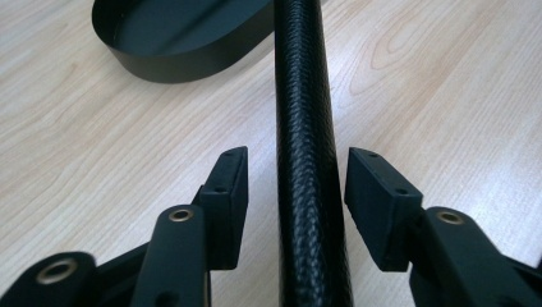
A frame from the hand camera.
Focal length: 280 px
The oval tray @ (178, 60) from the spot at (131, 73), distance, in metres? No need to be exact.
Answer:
0.06 meters
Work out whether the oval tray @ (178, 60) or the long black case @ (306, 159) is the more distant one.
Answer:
the oval tray
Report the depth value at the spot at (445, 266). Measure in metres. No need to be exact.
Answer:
0.06 meters
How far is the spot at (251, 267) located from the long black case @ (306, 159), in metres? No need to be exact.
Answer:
0.10 meters
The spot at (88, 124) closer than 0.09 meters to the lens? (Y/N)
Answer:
N
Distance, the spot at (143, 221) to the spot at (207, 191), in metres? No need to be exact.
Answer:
0.13 meters
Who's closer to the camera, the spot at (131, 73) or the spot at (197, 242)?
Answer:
the spot at (197, 242)
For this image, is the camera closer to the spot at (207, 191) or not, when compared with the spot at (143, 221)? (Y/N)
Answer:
Y
